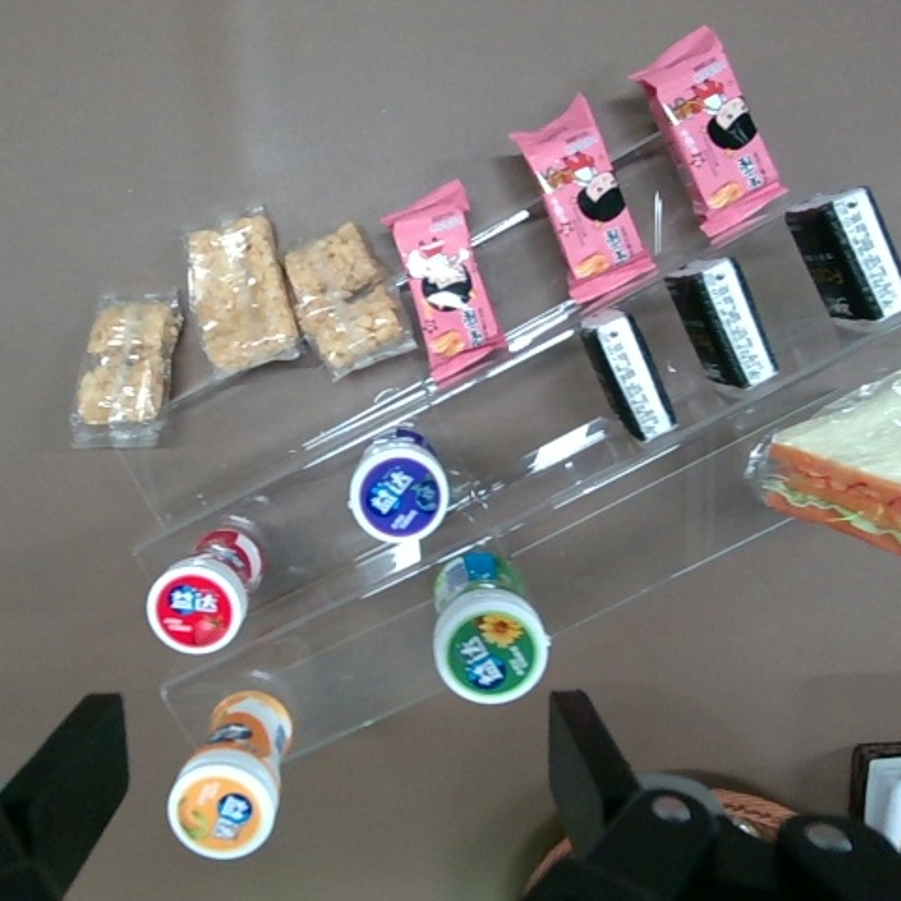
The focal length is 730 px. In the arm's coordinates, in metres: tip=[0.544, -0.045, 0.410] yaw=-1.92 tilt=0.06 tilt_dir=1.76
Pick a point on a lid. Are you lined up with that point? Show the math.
Lid: pixel (490, 639)
Where the gripper would land: (395, 477)
Offset right in the picture ≈ 0.047 m
Offset up in the picture ≈ -0.068 m
Picture right, in the arm's axes = (cos(yaw), sin(yaw)) = (cos(-1.92), sin(-1.92)) = (-0.342, -0.940)
Picture up, in the arm's axes = (-sin(yaw), cos(yaw)) = (0.940, -0.342)
Move = offset right × picture right + offset up × picture up = 0.047 × (-0.342, -0.940) + (-0.068) × (0.940, -0.342) = (-0.080, -0.021) m
Goal = tip + move = (0.544, -0.045) + (-0.080, -0.021) = (0.464, -0.066) m
Distance to move = √((-0.080)² + (-0.021)²) = 0.083 m
Lined up (within 0.02 m)? 0.083 ≥ 0.02, so no
